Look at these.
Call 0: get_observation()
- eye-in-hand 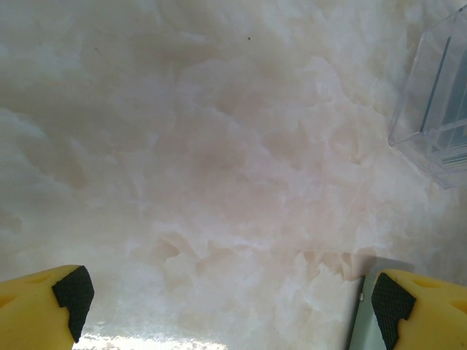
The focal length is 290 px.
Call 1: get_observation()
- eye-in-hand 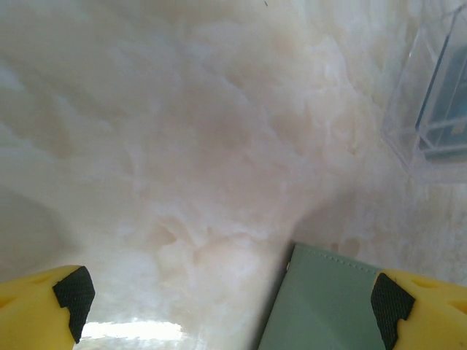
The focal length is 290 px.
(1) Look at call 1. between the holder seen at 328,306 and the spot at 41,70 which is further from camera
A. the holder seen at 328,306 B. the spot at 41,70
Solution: A.
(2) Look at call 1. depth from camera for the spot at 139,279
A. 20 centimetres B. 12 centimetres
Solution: B.
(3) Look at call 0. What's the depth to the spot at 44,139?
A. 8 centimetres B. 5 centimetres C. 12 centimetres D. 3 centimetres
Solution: C.
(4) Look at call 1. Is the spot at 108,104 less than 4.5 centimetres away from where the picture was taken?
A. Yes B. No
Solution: B.
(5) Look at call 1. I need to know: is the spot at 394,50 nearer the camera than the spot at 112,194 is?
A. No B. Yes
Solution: A.
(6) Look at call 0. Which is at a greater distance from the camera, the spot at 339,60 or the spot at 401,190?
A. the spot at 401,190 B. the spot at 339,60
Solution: A.
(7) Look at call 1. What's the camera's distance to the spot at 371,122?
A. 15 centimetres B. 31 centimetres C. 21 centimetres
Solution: C.
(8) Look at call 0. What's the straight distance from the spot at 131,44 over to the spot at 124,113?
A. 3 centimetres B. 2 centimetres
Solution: A.
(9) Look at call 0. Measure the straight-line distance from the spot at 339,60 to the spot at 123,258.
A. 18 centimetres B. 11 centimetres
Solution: A.
